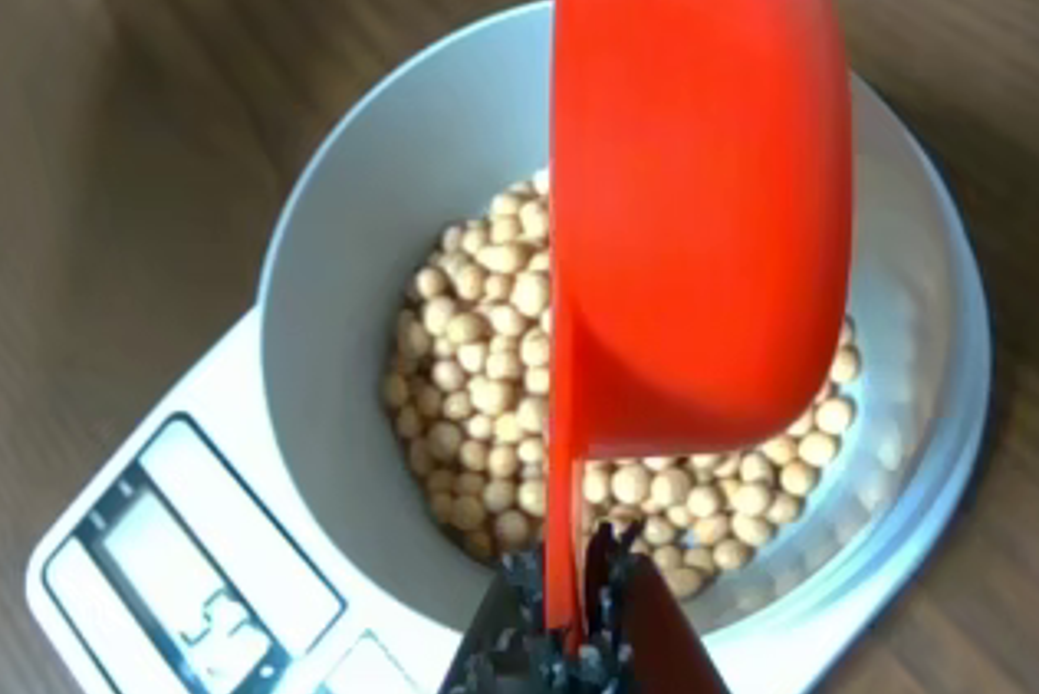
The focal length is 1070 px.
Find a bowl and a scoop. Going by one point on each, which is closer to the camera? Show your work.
Bowl: pixel (435, 143), depth ~ 21.5 cm
Scoop: pixel (698, 70), depth ~ 9.6 cm
Depths: 9.6 < 21.5
Closer to the camera: scoop
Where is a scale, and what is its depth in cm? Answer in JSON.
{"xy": [261, 669], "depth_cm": 23.4}
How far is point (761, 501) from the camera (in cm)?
19.7
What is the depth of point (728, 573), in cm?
19.2
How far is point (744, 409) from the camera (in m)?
0.10
